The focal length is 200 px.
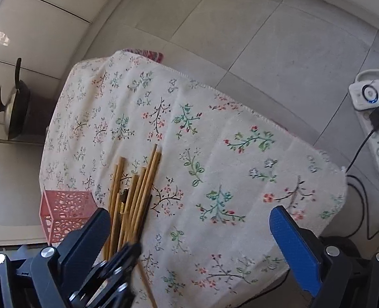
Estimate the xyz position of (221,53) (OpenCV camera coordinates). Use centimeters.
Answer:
(9.4, -29.7, 53.7)

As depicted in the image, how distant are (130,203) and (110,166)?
82mm

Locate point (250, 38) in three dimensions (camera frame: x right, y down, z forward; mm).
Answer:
(174, -332, 489)

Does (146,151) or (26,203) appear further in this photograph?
(26,203)

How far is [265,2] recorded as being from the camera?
1.517 ft

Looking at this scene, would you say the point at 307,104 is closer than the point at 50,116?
Yes

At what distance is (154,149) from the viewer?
0.874 ft

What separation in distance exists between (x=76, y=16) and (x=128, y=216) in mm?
1197

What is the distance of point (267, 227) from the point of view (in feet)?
0.59

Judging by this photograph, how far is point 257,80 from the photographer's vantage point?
472mm

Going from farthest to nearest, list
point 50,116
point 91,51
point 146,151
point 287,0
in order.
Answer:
1. point 91,51
2. point 50,116
3. point 287,0
4. point 146,151

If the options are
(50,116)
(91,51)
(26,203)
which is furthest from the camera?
(91,51)

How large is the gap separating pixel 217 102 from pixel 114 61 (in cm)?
26.4

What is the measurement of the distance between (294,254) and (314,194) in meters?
0.11

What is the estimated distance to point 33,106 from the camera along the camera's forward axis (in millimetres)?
801

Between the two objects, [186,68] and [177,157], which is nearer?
[177,157]

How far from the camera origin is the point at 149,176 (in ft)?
0.87

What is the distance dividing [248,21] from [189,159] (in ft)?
1.68

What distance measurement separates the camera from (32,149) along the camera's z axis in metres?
0.96

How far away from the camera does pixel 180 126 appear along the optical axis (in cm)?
25.1

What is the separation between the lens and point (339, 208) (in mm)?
148

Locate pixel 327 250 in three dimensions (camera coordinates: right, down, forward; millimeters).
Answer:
(58, 41, 63)

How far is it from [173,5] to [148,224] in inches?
32.95
